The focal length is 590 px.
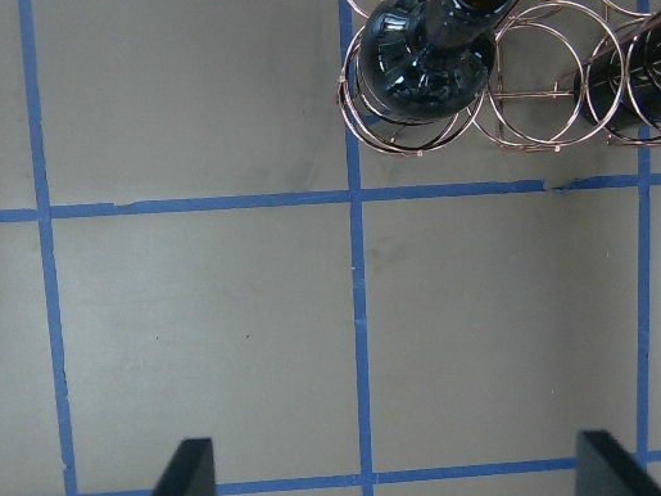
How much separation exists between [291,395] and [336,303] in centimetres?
8.5

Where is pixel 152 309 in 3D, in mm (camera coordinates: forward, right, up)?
(484, -143, -49)

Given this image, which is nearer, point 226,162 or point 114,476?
point 226,162

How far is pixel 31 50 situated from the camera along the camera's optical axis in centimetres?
45.4

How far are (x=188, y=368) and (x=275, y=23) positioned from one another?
0.283 metres

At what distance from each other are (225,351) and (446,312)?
18.3cm

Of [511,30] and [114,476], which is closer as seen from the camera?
[511,30]

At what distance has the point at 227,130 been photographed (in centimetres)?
46.5

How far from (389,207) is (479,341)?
0.441 ft

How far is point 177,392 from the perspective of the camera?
494mm

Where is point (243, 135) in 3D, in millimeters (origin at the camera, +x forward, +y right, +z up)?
(465, -68, 88)

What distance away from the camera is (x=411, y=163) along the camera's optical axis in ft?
1.544

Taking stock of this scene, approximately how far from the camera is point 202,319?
1.594 ft

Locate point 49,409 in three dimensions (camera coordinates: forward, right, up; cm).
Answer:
(49.5, -22.8, -13.1)

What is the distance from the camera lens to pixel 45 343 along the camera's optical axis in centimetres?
48.7

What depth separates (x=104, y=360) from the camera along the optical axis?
490 mm

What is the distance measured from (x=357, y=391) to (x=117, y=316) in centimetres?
20.4

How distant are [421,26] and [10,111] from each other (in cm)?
34.7

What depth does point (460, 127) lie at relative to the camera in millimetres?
434

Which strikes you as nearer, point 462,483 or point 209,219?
point 209,219

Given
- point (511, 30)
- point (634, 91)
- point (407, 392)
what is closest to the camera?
point (634, 91)

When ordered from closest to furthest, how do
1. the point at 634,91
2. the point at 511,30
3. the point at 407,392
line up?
1. the point at 634,91
2. the point at 511,30
3. the point at 407,392

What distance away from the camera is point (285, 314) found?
0.486m
